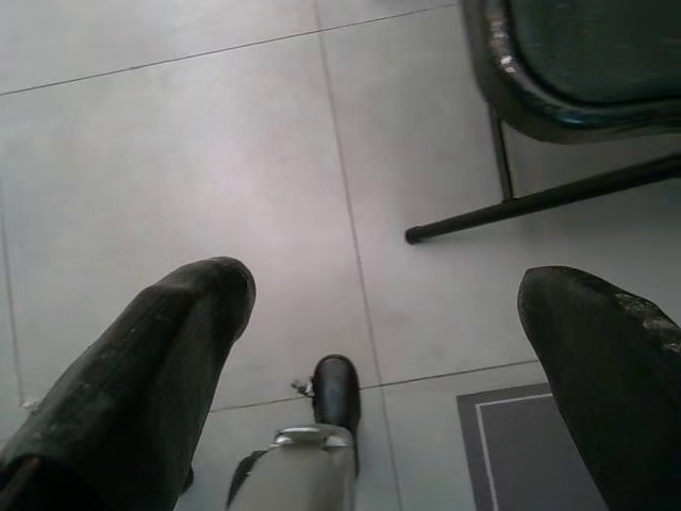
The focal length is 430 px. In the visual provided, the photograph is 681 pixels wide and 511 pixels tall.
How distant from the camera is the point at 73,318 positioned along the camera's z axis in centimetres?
67.5

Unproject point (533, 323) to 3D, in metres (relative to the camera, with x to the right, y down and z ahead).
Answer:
(0.044, 0.017, 0.099)

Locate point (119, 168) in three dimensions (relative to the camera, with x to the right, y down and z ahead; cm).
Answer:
(-35.8, -13.2, 69.4)

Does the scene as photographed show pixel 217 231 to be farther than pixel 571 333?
Yes

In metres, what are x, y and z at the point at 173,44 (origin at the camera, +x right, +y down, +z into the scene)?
(-0.276, -0.342, 0.711)

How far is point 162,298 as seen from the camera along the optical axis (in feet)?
0.242

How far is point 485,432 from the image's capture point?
643 mm

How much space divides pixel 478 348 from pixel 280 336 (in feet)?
0.994

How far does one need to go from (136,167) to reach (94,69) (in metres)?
0.189

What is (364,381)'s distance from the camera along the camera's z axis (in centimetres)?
66.0

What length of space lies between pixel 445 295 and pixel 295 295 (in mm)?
231

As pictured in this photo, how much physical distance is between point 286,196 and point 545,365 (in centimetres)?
61.0

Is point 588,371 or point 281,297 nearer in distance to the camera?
point 588,371

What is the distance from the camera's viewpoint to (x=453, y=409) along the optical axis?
651mm

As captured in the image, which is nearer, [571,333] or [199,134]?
[571,333]

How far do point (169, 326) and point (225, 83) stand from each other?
0.714 meters

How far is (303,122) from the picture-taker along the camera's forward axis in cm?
69.0

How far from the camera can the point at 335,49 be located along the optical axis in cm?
70.1

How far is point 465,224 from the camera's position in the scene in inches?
23.10

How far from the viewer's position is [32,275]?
68.3 cm

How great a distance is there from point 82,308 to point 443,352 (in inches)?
22.32
